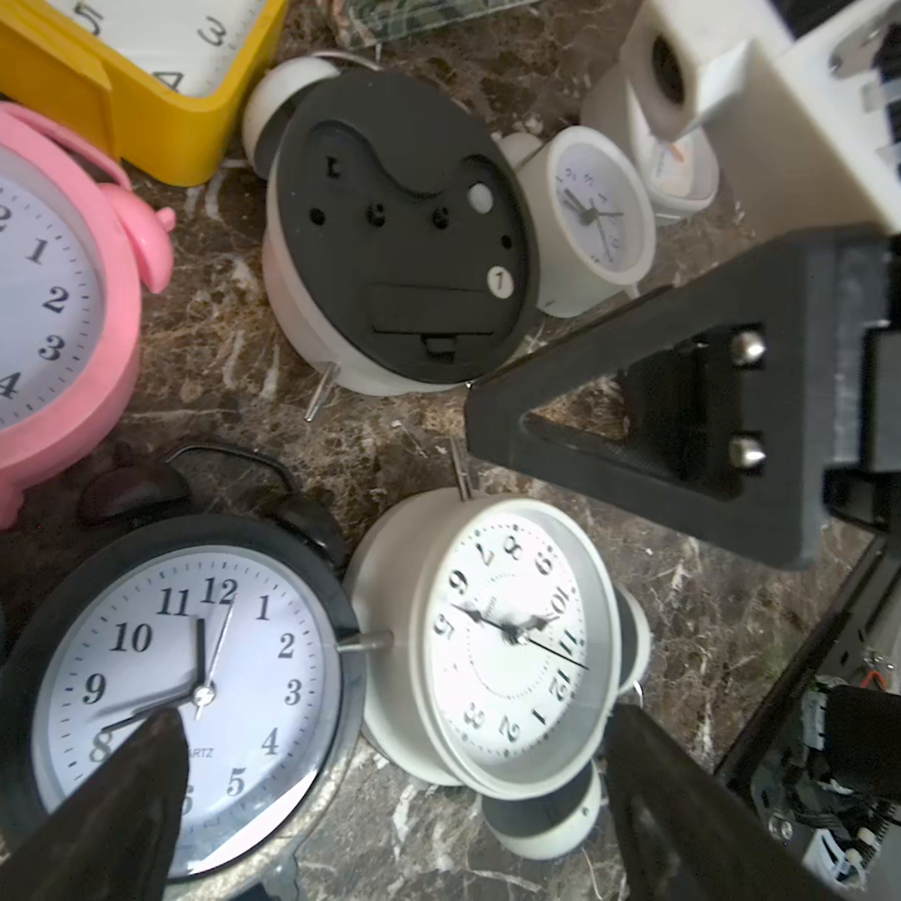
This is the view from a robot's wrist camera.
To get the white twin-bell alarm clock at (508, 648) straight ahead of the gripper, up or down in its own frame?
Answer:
down
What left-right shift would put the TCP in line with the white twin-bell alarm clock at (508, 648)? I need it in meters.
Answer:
right: 0.043
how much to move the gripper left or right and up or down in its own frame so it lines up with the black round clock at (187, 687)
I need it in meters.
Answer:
left: 0.065, down: 0.046
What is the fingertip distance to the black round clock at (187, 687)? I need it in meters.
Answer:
0.093
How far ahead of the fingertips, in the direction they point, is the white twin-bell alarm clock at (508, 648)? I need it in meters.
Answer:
0.078
